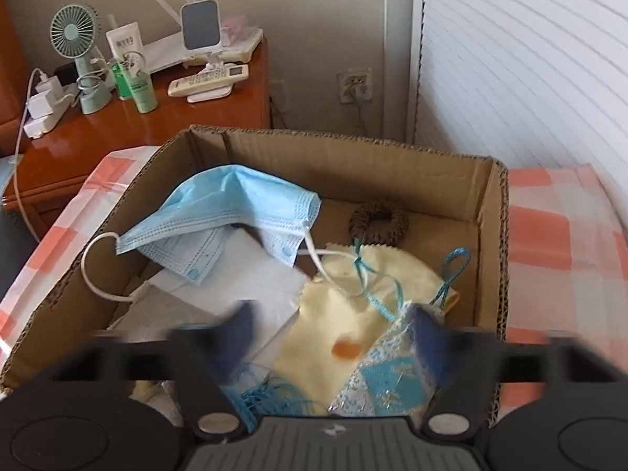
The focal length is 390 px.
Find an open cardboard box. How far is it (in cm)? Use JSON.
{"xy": [348, 160], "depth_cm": 28.3}
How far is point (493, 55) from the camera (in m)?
0.502
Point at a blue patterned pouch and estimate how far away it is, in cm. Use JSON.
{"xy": [385, 380], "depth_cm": 18.5}
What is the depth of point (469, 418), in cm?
6.2
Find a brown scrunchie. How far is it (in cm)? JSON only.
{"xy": [380, 223], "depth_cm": 28.4}
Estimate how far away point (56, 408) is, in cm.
5.4
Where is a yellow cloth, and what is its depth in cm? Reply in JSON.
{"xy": [327, 322], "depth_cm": 22.5}
